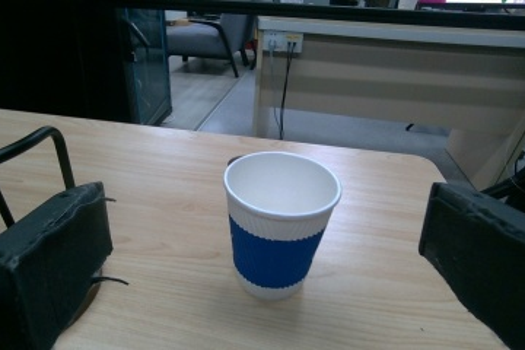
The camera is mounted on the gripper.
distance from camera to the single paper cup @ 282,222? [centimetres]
Approximately 19 centimetres.
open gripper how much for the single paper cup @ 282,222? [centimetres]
Just about 6 centimetres.
